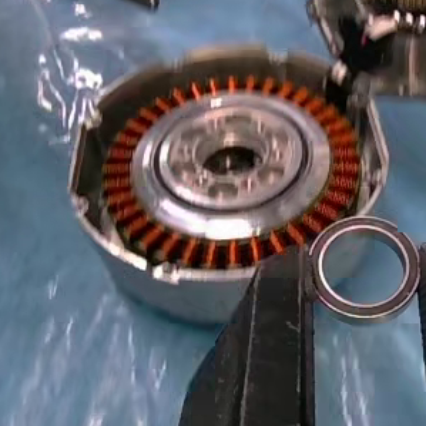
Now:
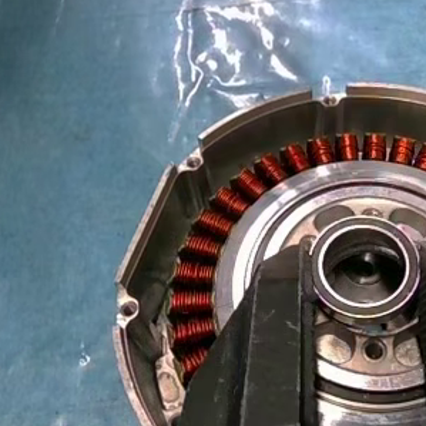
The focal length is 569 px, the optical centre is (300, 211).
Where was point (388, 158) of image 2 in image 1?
[223, 90]
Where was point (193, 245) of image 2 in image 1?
[110, 171]
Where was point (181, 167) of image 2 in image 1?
[88, 126]
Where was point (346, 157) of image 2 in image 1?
[196, 96]
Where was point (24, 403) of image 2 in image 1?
[18, 318]
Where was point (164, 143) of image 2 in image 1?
[64, 136]
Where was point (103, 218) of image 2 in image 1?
[34, 194]
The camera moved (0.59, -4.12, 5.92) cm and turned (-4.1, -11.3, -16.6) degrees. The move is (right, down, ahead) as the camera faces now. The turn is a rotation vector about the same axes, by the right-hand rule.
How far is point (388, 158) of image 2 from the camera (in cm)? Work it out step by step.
Same point in image 1: (223, 90)
Lens distortion: small
Corrected for the turn = (223, 90) rotated by (4.1, 11.3, 16.6) degrees = (378, 46)
Shift in y = 46 - 158 = -112 px
Pixels from centre = 46 - 211 = -165 px
Depth = (focal length * move down - pixels from centre * move ahead) / shift = (569 * (-4.12) - (-165) * 5.92) / (-112) = (-2344.28 - (-976.8)) / (-112) = -1367.48 / (-112) = 12.2 cm
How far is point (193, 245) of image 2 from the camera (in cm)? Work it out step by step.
Same point in image 1: (110, 171)
Lens distortion: small
Corrected for the turn = (110, 171) rotated by (4.1, 11.3, 16.6) degrees = (250, 97)
Shift in y = 97 - 245 = -148 px
Pixels from centre = 97 - 211 = -114 px
Depth = (focal length * move down - pixels from centre * move ahead) / shift = (569 * (-4.12) - (-114) * 5.92) / (-148) = (-2344.28 - (-674.88)) / (-148) = -1669.4 / (-148) = 11.3 cm
